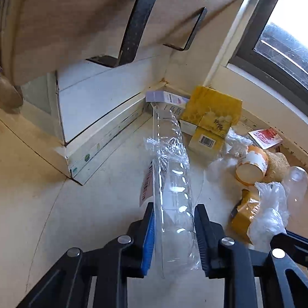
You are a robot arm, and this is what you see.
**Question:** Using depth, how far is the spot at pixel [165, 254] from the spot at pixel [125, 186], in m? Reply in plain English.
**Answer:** Straight line: 0.13 m.

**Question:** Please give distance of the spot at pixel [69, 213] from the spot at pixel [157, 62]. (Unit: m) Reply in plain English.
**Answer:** Best guess: 0.28 m.

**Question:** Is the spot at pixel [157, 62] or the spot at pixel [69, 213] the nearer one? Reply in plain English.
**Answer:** The spot at pixel [69, 213] is in front.

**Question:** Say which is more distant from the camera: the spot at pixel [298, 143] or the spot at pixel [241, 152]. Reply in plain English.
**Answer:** It would be the spot at pixel [298, 143].

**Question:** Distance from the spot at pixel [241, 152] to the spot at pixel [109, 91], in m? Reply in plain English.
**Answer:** I get 0.22 m.

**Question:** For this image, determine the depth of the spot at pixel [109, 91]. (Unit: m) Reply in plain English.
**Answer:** It's roughly 0.21 m from the lens.

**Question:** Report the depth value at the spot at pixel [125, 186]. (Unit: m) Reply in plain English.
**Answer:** About 0.21 m.

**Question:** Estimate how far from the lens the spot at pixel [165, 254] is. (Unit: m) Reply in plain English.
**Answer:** I'd estimate 0.10 m.

